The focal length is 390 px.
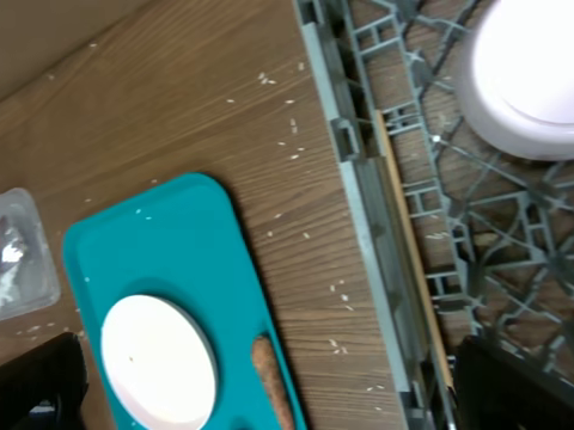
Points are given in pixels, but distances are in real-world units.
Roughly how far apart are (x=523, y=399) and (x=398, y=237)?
24.3 centimetres

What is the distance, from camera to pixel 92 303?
21.37 inches

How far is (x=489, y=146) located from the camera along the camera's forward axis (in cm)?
30.6

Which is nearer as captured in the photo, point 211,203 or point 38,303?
point 211,203

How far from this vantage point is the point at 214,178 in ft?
1.398

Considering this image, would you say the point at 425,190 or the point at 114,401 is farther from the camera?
the point at 114,401

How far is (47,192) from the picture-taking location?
22.08 inches

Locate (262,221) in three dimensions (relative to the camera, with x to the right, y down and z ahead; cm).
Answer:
(-2.6, 0.7, 40.7)

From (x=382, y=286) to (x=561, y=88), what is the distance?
0.485 feet

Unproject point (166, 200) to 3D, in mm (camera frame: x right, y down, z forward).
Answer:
(-143, -18, 454)

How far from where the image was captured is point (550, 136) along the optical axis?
216 mm

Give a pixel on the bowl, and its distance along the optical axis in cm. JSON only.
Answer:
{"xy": [559, 72], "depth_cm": 20.8}

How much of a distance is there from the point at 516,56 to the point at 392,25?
133 millimetres

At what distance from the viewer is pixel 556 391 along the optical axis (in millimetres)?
68

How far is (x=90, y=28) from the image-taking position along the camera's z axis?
0.453m

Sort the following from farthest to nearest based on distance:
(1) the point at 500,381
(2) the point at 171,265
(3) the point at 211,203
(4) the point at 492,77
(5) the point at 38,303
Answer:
(5) the point at 38,303
(2) the point at 171,265
(3) the point at 211,203
(4) the point at 492,77
(1) the point at 500,381

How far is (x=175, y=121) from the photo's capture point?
1.439 ft

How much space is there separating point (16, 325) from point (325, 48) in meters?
0.699
